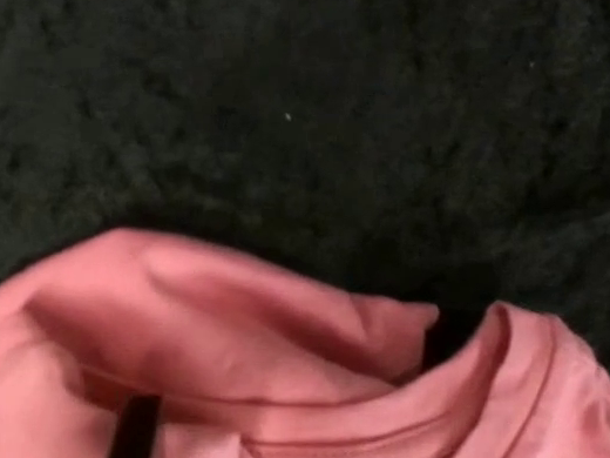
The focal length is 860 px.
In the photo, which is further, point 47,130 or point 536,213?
point 536,213

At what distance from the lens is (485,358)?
0.211 meters

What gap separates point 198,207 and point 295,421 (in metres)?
0.061

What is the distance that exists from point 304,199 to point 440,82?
43 mm

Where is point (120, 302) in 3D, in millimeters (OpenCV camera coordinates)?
(-43, 17, 196)

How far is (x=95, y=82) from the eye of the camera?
204 mm

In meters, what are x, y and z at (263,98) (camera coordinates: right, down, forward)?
(-0.010, -0.031, 0.211)

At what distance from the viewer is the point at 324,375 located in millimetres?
200

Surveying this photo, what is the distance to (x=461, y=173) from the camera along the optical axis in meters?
0.226

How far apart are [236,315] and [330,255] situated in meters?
0.038

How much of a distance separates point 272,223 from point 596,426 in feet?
0.312

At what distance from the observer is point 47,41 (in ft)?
0.655

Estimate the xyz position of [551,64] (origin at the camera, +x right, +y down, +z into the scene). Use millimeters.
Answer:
(59, -39, 218)

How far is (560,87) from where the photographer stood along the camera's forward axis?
0.221m

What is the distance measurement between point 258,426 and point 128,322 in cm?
3.9

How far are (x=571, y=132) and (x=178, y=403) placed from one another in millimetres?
119

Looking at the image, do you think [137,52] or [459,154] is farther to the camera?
[459,154]

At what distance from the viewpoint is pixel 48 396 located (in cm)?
18.5

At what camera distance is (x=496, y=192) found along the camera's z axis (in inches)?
9.01

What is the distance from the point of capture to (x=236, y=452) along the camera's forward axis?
0.189 metres
